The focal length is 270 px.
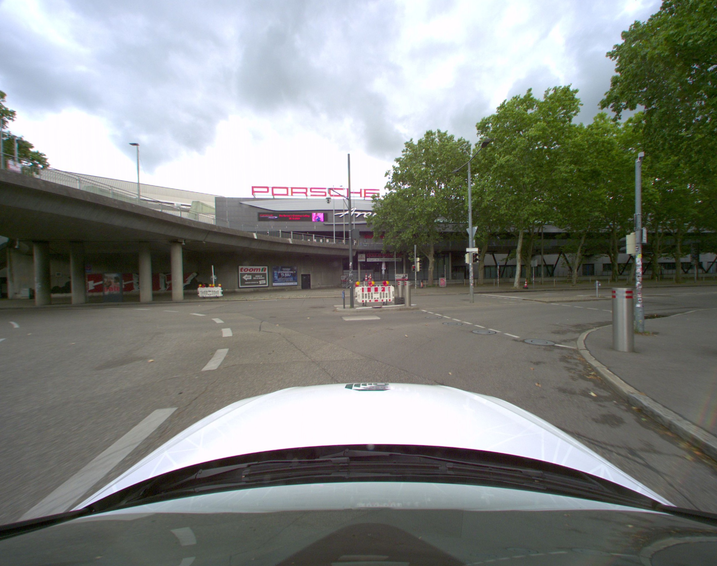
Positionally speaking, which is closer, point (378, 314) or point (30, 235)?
point (378, 314)

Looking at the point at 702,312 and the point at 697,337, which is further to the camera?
the point at 702,312

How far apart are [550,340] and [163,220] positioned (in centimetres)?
2404

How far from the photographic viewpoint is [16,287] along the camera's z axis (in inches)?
1143

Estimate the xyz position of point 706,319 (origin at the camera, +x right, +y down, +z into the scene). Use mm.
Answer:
(11392, 1264, 8915)

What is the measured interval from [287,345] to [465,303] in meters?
11.5

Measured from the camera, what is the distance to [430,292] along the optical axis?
89.2ft

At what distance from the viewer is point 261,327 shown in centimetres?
918

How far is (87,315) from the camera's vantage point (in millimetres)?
13649

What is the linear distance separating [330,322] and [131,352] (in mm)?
5569

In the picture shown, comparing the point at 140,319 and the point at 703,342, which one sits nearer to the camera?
the point at 703,342

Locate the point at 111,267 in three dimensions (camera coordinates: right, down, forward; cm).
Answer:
(-2851, -159, 3036)

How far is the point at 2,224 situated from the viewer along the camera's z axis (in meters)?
16.4

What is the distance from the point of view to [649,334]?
697 centimetres

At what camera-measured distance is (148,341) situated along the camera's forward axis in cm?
705

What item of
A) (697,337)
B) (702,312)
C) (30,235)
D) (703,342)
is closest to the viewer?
(703,342)

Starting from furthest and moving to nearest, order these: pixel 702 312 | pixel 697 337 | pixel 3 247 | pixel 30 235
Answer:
pixel 3 247
pixel 30 235
pixel 702 312
pixel 697 337

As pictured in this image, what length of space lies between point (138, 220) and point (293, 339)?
735 inches

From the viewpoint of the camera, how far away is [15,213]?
14.2m

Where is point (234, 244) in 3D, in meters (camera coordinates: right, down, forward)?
(-13.03, -3.66, 27.16)

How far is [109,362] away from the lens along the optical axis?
5280 mm

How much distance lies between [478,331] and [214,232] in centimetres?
2434

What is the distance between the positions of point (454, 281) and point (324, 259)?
67.2 ft
